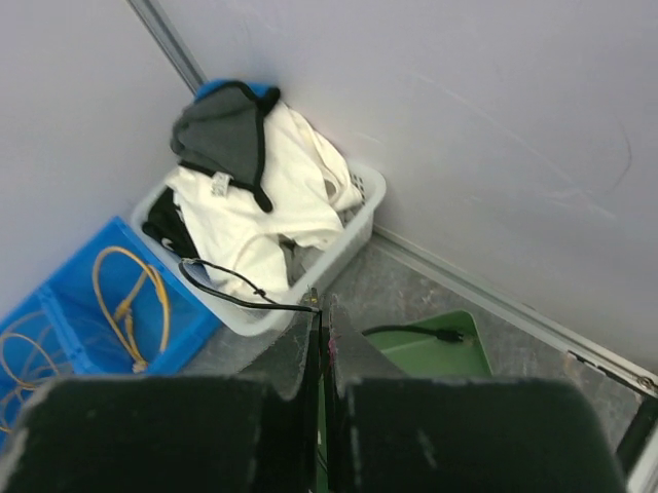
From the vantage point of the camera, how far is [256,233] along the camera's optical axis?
49.7 centimetres

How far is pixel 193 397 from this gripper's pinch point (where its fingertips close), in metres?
0.116

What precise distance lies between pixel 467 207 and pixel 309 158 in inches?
7.94

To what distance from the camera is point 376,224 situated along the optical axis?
0.607 metres

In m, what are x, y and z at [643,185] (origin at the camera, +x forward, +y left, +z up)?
(0.266, -0.211, 0.042)

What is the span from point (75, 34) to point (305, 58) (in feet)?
1.126

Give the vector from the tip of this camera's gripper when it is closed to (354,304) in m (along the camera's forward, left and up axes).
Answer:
(0.392, -0.038, -0.056)

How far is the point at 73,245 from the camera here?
64.7 centimetres

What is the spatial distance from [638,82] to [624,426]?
0.327 metres

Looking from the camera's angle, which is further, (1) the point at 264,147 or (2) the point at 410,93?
(1) the point at 264,147

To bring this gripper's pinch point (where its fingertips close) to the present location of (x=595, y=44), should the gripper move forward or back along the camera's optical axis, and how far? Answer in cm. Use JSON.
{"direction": "forward", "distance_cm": 7.0}

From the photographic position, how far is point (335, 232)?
508 millimetres

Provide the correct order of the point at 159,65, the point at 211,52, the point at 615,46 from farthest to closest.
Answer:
1. the point at 159,65
2. the point at 211,52
3. the point at 615,46

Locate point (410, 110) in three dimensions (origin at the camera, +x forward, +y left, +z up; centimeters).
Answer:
(37.0, -7.7, 12.7)

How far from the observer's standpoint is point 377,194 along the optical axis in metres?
0.492

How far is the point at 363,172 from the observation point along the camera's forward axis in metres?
0.519

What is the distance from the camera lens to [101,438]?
3.1cm

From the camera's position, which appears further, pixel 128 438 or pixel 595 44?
pixel 595 44

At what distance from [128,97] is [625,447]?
755mm

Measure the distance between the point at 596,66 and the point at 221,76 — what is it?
521 mm

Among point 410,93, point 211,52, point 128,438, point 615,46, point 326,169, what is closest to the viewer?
point 128,438

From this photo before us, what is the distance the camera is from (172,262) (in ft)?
1.780

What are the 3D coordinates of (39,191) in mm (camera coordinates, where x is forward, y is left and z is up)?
(581, 420, 82)

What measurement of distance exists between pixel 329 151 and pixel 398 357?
0.274m

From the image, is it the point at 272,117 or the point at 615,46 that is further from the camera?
the point at 272,117

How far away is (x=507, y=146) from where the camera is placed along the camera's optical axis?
32.1 cm

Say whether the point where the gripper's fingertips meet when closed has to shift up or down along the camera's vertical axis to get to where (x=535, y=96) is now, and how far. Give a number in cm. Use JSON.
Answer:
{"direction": "up", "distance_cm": 12.3}
